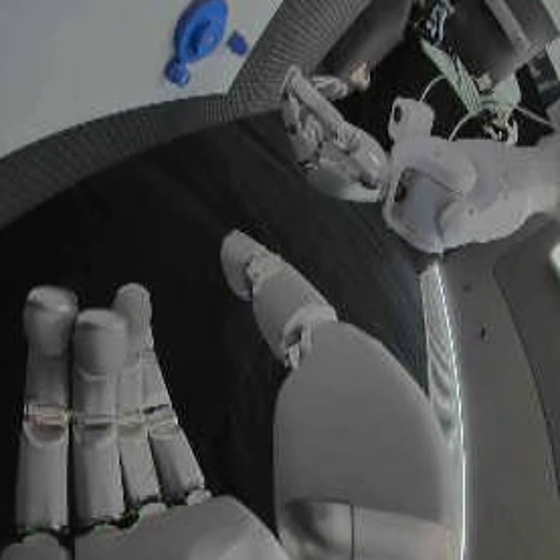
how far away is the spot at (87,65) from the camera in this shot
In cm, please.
14.1 cm from the camera.
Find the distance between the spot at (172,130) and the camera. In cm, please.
The camera is 34.2 cm from the spot at (172,130).
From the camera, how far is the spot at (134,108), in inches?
It's 9.2 in away.
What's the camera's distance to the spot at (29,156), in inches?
It's 5.7 in away.
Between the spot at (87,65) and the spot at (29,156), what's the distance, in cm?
They're about 7.3 cm apart.
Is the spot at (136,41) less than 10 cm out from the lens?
nope
